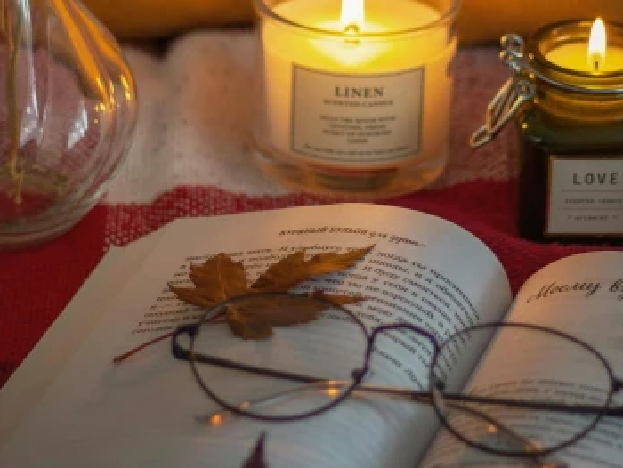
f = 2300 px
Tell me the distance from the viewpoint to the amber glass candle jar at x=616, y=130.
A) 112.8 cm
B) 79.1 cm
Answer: B) 79.1 cm
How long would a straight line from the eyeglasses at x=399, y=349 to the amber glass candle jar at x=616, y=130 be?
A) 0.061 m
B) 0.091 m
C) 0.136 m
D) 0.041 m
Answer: C) 0.136 m
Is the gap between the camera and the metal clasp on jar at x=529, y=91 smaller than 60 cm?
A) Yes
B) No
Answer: B) No
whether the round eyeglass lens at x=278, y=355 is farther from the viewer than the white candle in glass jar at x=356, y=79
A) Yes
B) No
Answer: B) No
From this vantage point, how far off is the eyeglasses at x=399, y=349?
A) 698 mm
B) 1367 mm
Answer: A) 698 mm
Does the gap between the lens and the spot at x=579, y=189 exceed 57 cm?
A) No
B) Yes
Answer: B) Yes
